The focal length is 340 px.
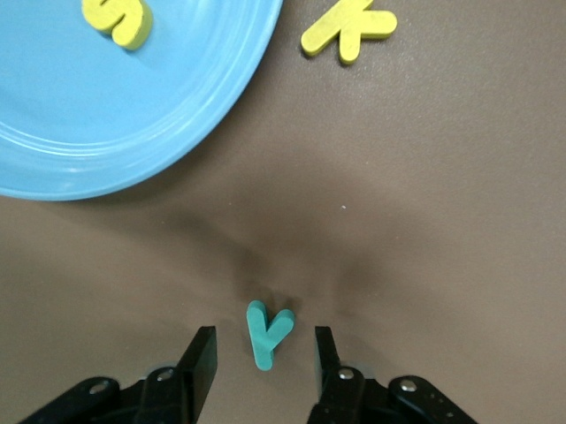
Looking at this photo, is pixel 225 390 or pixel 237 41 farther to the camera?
pixel 225 390

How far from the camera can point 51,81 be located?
0.485 ft

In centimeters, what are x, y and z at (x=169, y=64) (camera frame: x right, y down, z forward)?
(-4.9, -6.3, 14.2)

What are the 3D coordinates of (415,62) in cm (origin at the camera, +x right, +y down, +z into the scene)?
(5.2, -6.2, 13.8)

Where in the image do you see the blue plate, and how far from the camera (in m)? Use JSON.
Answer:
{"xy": [133, 132], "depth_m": 0.146}

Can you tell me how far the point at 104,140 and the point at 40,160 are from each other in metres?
0.029

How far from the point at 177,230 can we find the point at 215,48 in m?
0.082

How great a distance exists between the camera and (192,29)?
138mm

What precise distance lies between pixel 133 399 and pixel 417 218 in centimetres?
13.0

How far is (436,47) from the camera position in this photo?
5.35 inches

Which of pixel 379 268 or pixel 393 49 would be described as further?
pixel 379 268

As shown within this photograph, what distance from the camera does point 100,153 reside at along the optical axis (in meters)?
0.146

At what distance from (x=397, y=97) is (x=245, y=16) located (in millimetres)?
68

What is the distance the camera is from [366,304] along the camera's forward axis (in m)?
0.164

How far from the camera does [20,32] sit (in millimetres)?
144

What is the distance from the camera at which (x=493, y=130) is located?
0.141m

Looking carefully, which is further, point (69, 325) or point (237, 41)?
point (69, 325)

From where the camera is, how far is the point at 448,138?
0.144m
